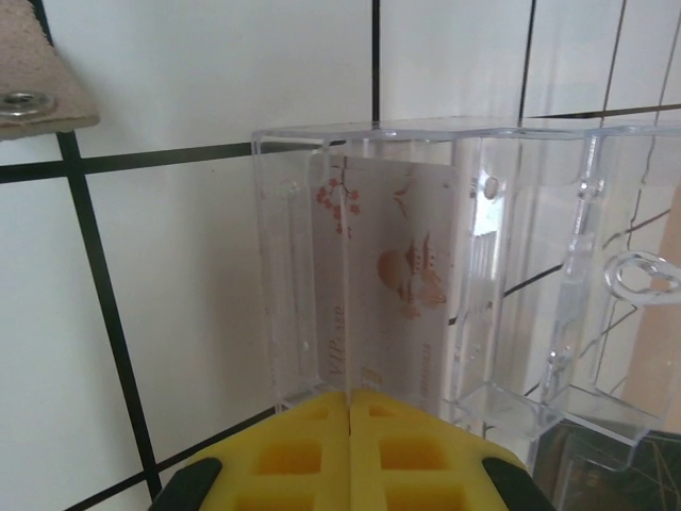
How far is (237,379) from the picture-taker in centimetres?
14.9

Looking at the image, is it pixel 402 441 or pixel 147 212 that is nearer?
pixel 402 441

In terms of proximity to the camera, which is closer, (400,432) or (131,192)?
(400,432)

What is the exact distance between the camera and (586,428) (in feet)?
0.49

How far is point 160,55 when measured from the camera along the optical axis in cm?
10.7

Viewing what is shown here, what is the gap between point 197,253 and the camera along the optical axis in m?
0.13

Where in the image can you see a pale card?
[388, 286]

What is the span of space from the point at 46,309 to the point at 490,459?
108mm

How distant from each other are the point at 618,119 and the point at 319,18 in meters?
0.25

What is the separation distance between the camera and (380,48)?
148mm

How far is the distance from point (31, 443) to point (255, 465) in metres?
0.09

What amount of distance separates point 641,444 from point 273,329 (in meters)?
0.13

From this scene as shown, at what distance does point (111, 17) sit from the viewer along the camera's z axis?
0.10 meters

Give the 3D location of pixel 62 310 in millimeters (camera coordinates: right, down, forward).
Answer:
(-72, 13, 108)

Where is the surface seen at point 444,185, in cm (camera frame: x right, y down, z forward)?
(2.7, -1.9, 10.7)

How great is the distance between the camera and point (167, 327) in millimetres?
128

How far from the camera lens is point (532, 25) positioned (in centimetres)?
19.9

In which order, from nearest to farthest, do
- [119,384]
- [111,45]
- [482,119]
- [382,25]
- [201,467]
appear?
1. [201,467]
2. [111,45]
3. [119,384]
4. [382,25]
5. [482,119]
